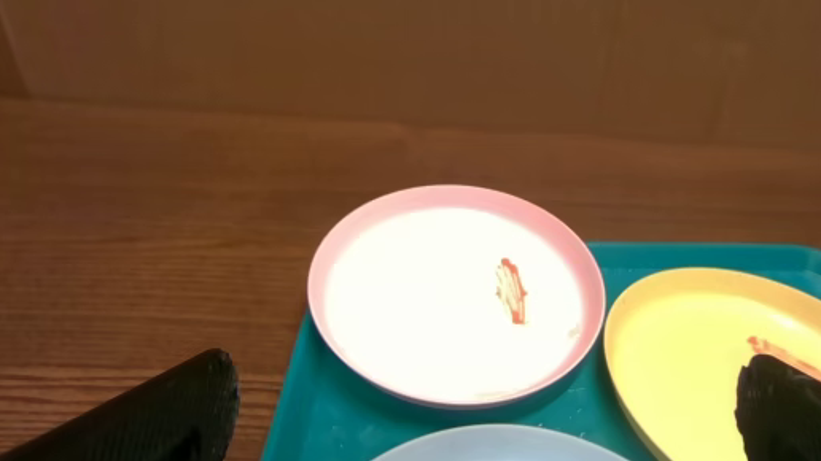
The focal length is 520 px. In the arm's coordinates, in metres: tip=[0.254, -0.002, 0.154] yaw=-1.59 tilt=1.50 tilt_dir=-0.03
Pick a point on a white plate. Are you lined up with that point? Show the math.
White plate: pixel (500, 455)
Where the gripper would land if it went straight down: below the image
Error right in the image ≈ 0.021 m
Error up in the image ≈ 0.083 m
Image right, in the arm's axes = (cos(yaw), sin(yaw)) = (cos(-1.59), sin(-1.59)) = (-0.019, -1.000)
Image up, in the arm's axes = (-sin(yaw), cos(yaw)) = (1.000, -0.019)
Move = error right × image right + error up × image up = 0.021 × (-0.019, -1.000) + 0.083 × (1.000, -0.019) = (0.083, -0.023) m
Target = tip + move = (0.254, -0.002) + (0.083, -0.023) = (0.337, -0.025) m
Length of the move = √(0.083² + (-0.023)²) = 0.086 m
Lined up (within 0.02 m)? 0.086 ≥ 0.02, so no
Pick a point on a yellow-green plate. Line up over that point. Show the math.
Yellow-green plate: pixel (688, 355)
Where the gripper would land if it went straight down: below the image
Error right in the image ≈ 0.141 m
Error up in the image ≈ 0.162 m
Image right, in the arm's axes = (cos(yaw), sin(yaw)) = (cos(-1.59), sin(-1.59)) = (-0.019, -1.000)
Image up, in the arm's axes = (-sin(yaw), cos(yaw)) = (1.000, -0.019)
Move = error right × image right + error up × image up = 0.141 × (-0.019, -1.000) + 0.162 × (1.000, -0.019) = (0.159, -0.144) m
Target = tip + move = (0.254, -0.002) + (0.159, -0.144) = (0.413, -0.146) m
Length of the move = √(0.159² + (-0.144)²) = 0.215 m
Lined up before moving (within 0.02 m)? 0.215 ≥ 0.02, so no
